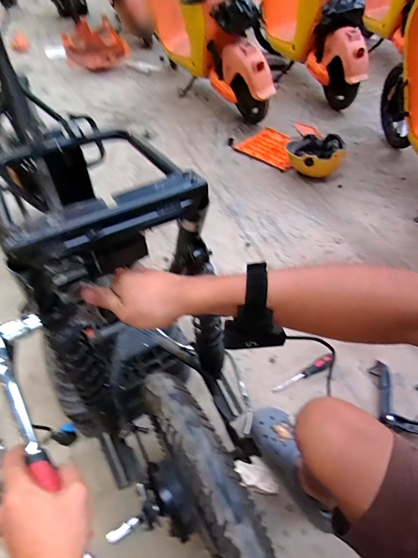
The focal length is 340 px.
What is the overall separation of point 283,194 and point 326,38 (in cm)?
105.5

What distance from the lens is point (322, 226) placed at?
1364 mm

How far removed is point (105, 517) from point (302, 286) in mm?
673

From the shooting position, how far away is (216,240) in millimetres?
1262

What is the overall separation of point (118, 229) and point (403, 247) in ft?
4.27

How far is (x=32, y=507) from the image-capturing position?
29.5 centimetres

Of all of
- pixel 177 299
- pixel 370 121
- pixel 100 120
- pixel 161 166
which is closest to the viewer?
pixel 177 299

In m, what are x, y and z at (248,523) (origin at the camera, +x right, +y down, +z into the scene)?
(0.049, 0.298, 0.418)

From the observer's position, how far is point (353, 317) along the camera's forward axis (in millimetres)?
313

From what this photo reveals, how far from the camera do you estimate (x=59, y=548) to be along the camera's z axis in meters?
0.28

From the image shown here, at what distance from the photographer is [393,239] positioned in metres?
1.35

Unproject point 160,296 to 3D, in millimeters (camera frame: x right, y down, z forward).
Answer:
(-51, 19, 356)

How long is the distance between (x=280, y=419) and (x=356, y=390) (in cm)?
25.3

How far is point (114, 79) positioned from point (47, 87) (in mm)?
454

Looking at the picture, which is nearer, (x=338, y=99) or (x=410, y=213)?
(x=410, y=213)

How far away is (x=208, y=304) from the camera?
1.125ft

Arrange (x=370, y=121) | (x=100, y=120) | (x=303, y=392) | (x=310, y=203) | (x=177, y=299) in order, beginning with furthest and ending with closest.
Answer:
1. (x=370, y=121)
2. (x=100, y=120)
3. (x=310, y=203)
4. (x=303, y=392)
5. (x=177, y=299)

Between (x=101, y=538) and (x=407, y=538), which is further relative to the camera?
(x=101, y=538)

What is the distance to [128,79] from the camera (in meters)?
2.46

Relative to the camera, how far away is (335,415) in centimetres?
40.7

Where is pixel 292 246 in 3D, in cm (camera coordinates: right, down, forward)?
(30.8, -11.9, 126.9)

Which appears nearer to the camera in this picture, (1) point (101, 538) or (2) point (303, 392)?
(1) point (101, 538)

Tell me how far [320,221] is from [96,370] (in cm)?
114.6
